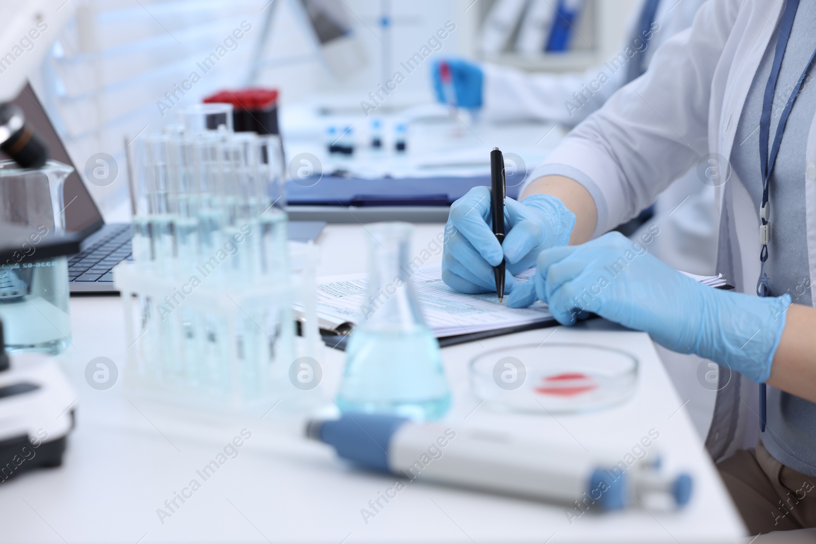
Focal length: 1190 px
| the blue folder located at (383, 190) maximum length (mm) | 270 |
| max dimension of the pipette located at (495, 462) (mm) | 222 |
| approx. length of the laptop located at (91, 219) (mm) | 341 |
| physical length of the white paper document located at (438, 303) (mm) | 322 |
